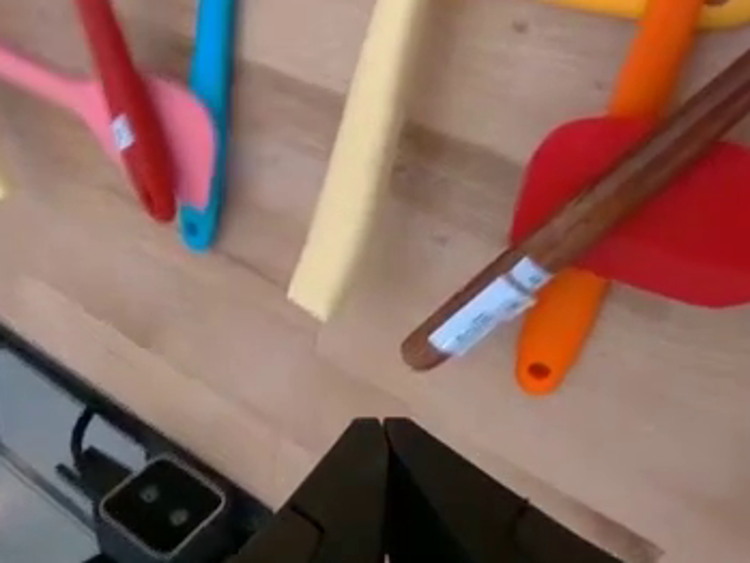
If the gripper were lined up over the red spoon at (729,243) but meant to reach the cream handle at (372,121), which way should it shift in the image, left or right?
left
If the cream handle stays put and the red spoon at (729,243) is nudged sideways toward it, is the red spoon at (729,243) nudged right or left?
left
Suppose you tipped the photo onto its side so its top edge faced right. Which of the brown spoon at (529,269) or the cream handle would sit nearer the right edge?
the cream handle
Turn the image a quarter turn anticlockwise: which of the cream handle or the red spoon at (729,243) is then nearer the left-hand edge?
the cream handle
